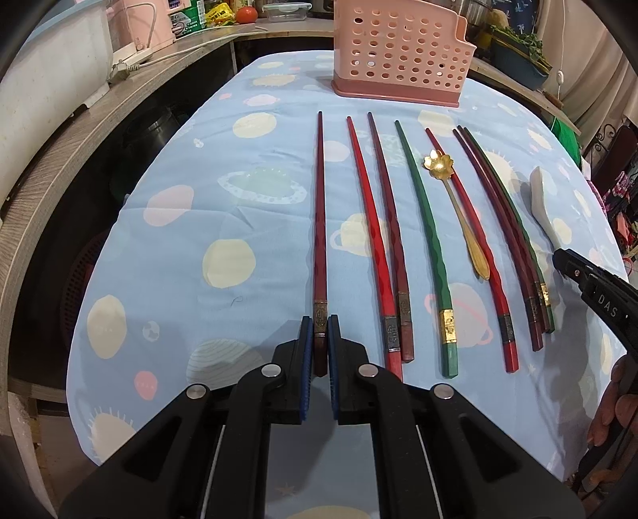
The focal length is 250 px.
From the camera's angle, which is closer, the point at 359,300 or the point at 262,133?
the point at 359,300

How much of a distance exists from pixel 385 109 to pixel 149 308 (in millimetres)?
298

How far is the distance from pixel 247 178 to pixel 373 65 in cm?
20.8

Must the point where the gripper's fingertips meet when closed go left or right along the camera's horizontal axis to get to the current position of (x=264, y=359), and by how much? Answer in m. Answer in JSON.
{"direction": "left", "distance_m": 0.029}

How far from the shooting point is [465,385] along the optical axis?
0.361 feet

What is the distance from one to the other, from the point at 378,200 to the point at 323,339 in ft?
0.345

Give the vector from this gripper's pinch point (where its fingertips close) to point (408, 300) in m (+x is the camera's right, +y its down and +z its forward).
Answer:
(0.052, -0.011, 0.003)

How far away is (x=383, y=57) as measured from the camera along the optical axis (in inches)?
8.13

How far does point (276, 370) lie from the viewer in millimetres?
73

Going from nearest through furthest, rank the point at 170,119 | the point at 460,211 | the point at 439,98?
1. the point at 460,211
2. the point at 439,98
3. the point at 170,119

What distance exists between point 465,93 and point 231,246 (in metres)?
0.451

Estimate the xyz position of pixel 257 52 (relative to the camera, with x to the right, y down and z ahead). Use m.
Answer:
(-0.173, -0.575, 0.485)

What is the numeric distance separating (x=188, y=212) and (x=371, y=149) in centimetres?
16.1

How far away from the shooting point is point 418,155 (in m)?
0.199

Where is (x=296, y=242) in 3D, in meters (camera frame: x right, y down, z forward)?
(-0.015, -0.010, 0.153)

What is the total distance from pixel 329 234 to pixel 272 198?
0.051 meters

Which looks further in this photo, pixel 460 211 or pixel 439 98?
pixel 439 98

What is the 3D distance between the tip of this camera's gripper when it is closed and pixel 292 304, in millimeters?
18

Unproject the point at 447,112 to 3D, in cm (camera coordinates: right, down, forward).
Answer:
(16.7, -19.1, 24.6)

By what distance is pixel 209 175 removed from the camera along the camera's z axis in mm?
182

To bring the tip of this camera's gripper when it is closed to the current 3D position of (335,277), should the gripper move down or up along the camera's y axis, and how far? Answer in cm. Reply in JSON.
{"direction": "up", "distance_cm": 2.4}

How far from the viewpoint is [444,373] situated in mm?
114

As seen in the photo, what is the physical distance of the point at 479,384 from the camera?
0.109 m

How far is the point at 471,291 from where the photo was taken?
0.138 meters

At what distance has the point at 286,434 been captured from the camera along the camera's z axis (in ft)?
0.330

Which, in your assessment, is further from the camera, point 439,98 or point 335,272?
point 439,98

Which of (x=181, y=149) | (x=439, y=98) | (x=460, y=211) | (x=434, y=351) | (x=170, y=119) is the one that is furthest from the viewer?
(x=170, y=119)
